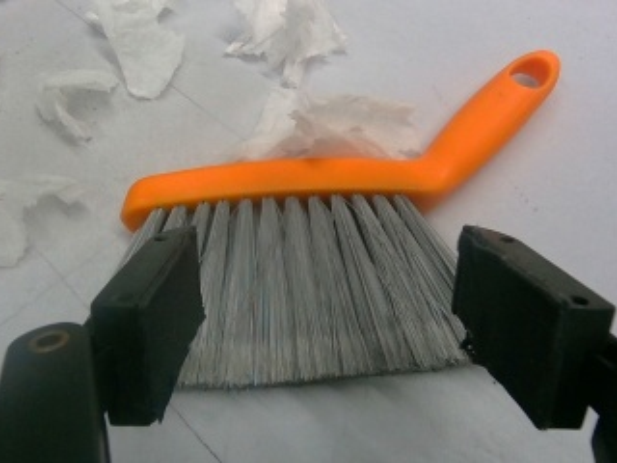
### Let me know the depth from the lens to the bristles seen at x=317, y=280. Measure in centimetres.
13.8 centimeters.

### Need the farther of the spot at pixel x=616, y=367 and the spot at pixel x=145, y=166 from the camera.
The spot at pixel x=145, y=166.

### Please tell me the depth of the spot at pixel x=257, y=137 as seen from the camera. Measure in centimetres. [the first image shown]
18.0 centimeters.

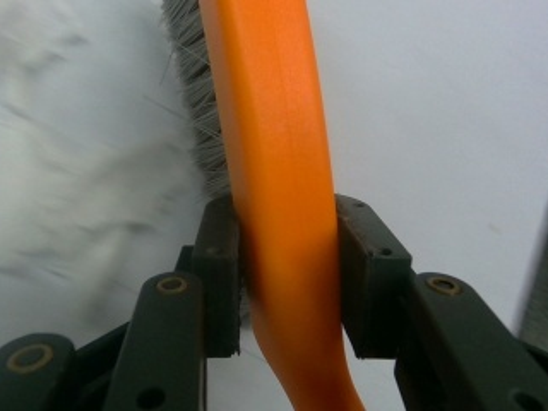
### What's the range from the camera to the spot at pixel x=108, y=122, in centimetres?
14.5 centimeters.

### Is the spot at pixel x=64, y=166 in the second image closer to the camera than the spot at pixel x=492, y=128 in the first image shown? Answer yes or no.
Yes.

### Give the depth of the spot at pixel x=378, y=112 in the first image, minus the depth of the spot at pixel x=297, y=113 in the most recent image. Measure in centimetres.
10.0 centimeters.

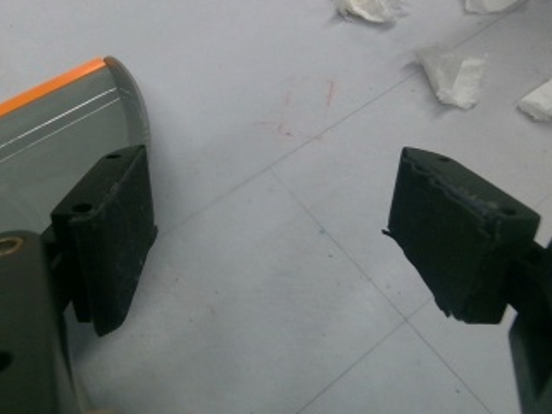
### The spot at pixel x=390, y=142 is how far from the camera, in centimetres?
19.8 centimeters.

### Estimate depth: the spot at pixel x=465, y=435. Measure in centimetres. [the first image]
12.9 centimeters.

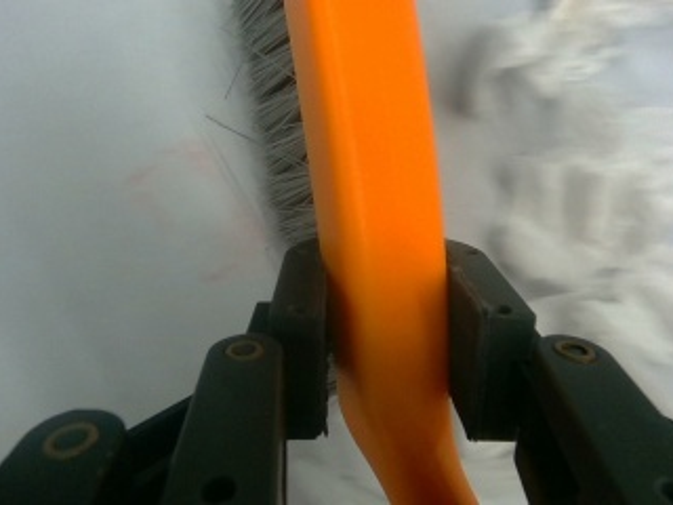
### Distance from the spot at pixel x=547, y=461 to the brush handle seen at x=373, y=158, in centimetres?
5.6 centimeters.

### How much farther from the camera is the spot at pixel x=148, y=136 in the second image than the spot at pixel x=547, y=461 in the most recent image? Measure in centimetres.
8.2 centimeters.

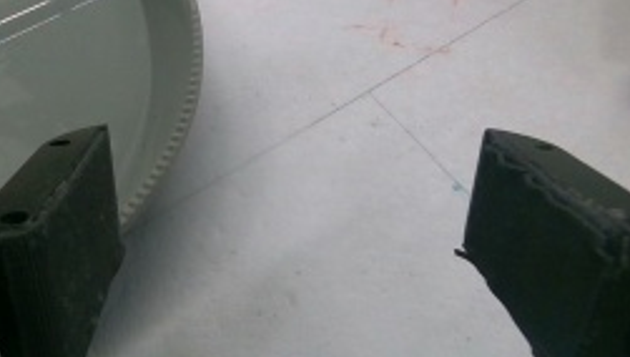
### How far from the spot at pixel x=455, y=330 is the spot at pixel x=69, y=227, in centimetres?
10.6 centimeters.

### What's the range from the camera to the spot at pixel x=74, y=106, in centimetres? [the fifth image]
17.3 centimeters.

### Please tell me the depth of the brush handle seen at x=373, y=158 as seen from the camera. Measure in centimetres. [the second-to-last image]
8.1 centimeters.

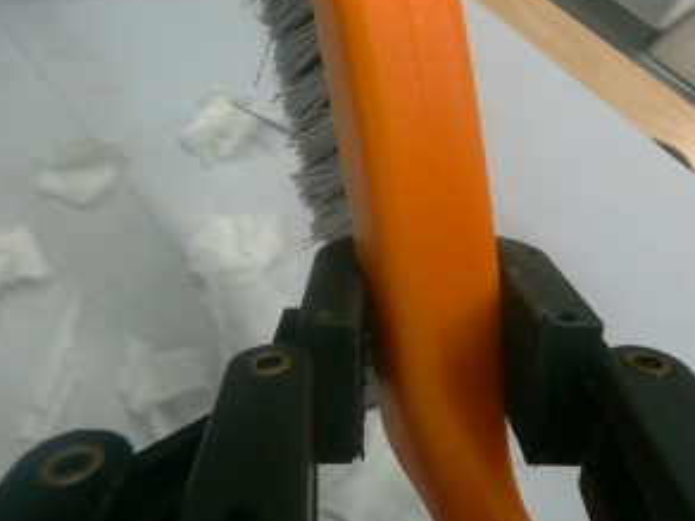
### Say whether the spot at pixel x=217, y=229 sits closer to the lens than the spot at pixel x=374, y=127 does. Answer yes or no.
No.

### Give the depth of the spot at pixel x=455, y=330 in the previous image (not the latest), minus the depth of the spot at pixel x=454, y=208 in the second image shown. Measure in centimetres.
-5.1 centimeters.

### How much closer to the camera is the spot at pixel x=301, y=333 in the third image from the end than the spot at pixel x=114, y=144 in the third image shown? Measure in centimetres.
12.2 centimeters.

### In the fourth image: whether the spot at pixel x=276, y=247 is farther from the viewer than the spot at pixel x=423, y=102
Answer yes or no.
Yes.

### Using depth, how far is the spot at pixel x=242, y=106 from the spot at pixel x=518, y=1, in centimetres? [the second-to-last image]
10.9 centimeters.

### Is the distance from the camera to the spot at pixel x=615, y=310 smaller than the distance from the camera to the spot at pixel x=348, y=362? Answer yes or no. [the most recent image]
No.

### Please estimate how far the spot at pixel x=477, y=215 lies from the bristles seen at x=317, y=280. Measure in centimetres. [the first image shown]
7.5 centimeters.

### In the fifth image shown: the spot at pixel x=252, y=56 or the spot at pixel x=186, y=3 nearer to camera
The spot at pixel x=186, y=3.

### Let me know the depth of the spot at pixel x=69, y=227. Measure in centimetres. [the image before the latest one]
8.0 centimeters.

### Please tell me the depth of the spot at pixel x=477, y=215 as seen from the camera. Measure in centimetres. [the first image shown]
17.0 centimeters.

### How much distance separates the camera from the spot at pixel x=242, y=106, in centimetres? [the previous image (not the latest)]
17.9 centimeters.

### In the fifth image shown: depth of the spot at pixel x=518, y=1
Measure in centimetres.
21.0 centimeters.

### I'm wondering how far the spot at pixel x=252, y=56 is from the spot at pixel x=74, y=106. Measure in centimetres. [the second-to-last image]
6.2 centimeters.

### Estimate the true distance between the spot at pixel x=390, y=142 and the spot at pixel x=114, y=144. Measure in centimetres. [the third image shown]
14.6 centimeters.

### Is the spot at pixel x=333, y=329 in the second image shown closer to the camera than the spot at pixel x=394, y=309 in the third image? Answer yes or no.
Yes.

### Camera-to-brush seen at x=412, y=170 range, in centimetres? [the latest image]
8.0 centimeters.

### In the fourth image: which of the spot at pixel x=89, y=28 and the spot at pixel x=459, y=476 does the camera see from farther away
The spot at pixel x=89, y=28.

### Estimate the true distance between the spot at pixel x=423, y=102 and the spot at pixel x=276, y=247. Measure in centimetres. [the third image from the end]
8.2 centimeters.

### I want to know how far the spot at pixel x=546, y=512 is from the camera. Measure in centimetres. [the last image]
21.7 centimeters.

